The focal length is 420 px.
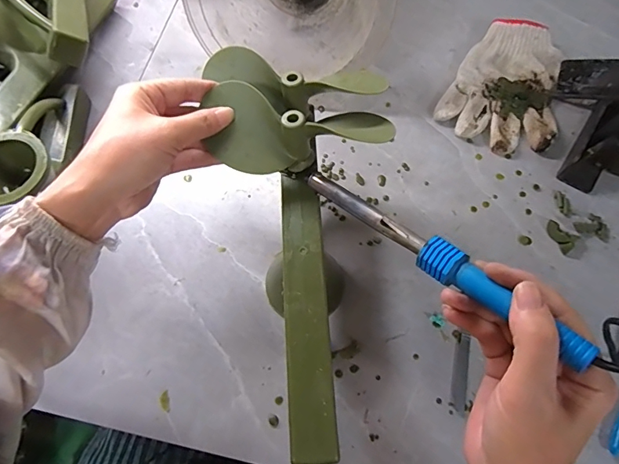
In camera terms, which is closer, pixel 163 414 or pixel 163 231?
pixel 163 414

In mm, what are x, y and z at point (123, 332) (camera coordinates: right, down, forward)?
(-185, 100, 408)

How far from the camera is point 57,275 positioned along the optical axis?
0.27 metres

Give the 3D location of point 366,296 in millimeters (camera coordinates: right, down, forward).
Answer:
(57, 65, 423)

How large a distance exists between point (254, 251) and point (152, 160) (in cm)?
17.5

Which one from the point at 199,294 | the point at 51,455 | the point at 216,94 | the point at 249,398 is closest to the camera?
the point at 216,94

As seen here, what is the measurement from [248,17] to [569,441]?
20.01 inches

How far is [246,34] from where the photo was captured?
0.50 meters

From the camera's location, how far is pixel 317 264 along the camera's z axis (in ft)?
1.11

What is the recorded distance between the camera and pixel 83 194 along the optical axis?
26.8 centimetres

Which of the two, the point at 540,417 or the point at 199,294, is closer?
the point at 540,417

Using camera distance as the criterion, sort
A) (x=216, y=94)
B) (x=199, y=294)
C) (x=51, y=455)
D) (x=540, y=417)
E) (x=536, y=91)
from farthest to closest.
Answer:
(x=51, y=455), (x=536, y=91), (x=199, y=294), (x=216, y=94), (x=540, y=417)

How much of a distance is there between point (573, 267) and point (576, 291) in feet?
0.09

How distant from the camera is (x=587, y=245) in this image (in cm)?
44.4

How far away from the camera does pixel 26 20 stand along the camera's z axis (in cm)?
46.6

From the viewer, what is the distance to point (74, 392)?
0.38 metres

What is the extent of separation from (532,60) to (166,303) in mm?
515

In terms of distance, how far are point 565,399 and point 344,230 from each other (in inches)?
10.31

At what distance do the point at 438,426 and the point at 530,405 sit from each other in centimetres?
17.1

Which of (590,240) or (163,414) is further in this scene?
(590,240)

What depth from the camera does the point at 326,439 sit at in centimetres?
28.6

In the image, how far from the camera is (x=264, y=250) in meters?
0.44

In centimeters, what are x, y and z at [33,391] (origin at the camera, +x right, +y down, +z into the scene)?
(-19.3, 11.1, 28.6)
